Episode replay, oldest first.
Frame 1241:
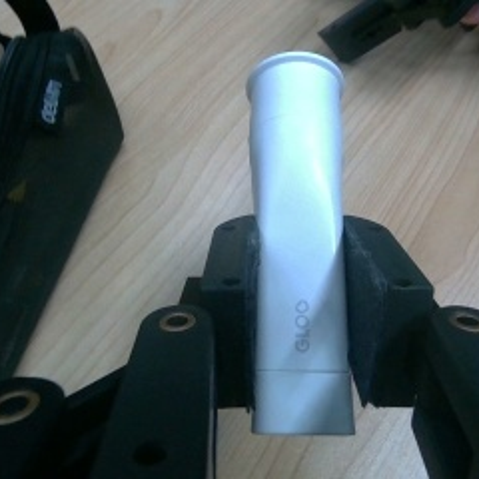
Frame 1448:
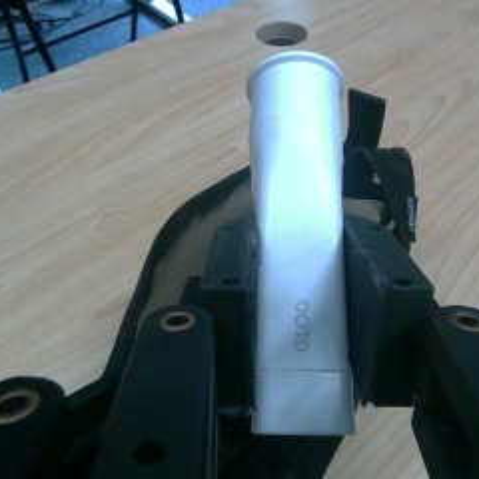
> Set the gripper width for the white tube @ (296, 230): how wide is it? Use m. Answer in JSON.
{"result_m": 0.019}
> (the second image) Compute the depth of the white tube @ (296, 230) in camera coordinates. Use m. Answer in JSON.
{"result_m": 0.102}
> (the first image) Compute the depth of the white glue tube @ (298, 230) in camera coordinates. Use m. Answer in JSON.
{"result_m": 0.101}
